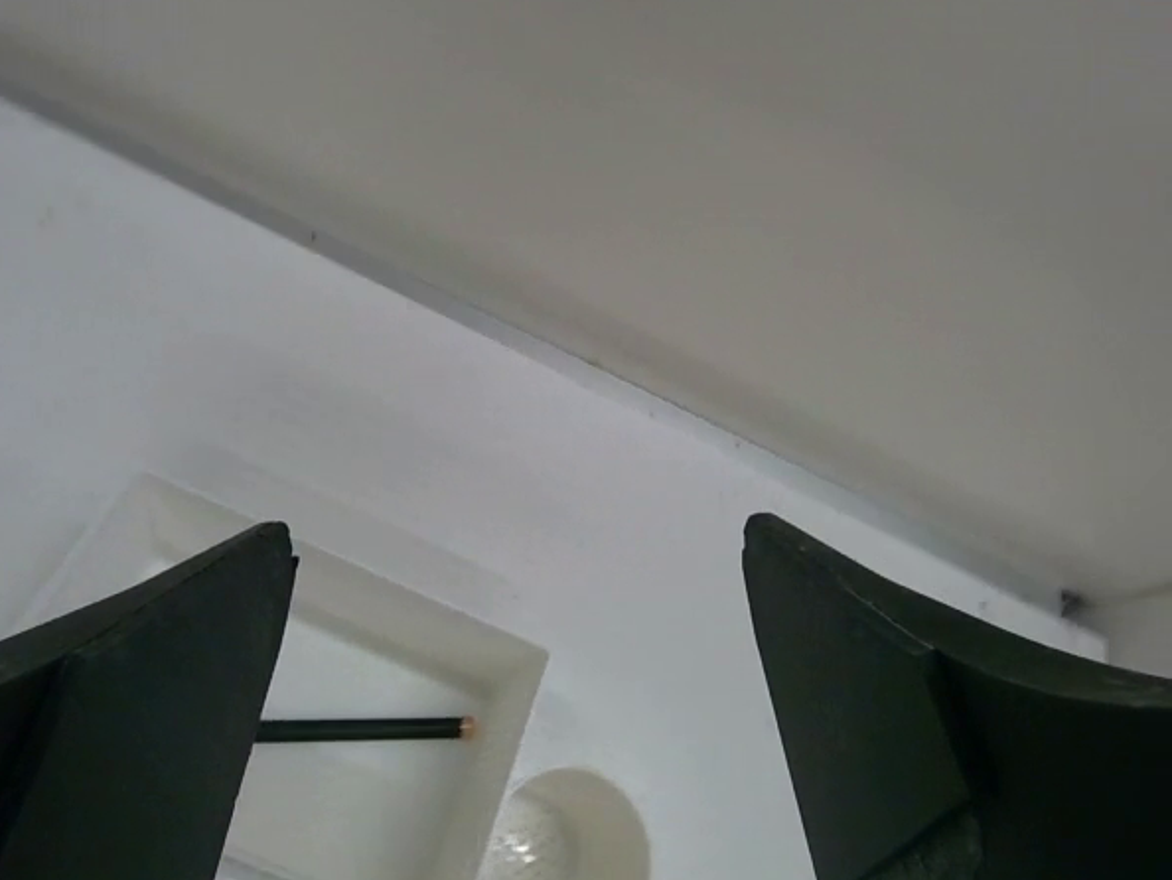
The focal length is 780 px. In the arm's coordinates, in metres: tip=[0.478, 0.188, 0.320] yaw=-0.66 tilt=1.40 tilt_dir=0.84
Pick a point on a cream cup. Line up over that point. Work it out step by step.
Cream cup: at (571, 843)
Spot straight below the gripper: (331, 747)
Error right in the picture ≈ 0.127 m
Error up in the picture ≈ -0.043 m
Picture right, in the arm's axes = (cos(yaw), sin(yaw)) = (cos(-0.66), sin(-0.66)) = (0.790, -0.613)
Picture up, in the arm's axes = (-sin(yaw), cos(yaw)) = (0.613, 0.790)
Move = error right * picture right + error up * picture up = 0.127 * (0.790, -0.613) + (-0.043) * (0.613, 0.790) = (0.074, -0.112) m
New position = tip + move = (0.478, 0.188) + (0.074, -0.112) = (0.552, 0.076) m
Length of the move = sqrt(0.074^2 + (-0.112)^2) = 0.134 m
Lined up before moving (within 0.02 m)? 0.134 >= 0.02, so no
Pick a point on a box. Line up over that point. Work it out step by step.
Box: at (502, 646)
Spot straight below the gripper: (331, 747)
Error right in the picture ≈ 0.064 m
Error up in the picture ≈ 0.036 m
Picture right, in the arm's axes = (cos(yaw), sin(yaw)) = (cos(-0.66), sin(-0.66)) = (0.790, -0.613)
Picture up, in the arm's axes = (-sin(yaw), cos(yaw)) = (0.613, 0.790)
Move = error right * picture right + error up * picture up = 0.064 * (0.790, -0.613) + 0.036 * (0.613, 0.790) = (0.073, -0.011) m
New position = tip + move = (0.478, 0.188) + (0.073, -0.011) = (0.551, 0.177) m
Length of the move = sqrt(0.073^2 + (-0.011)^2) = 0.074 m
Lined up before moving (within 0.02 m)? 0.074 >= 0.02, so no
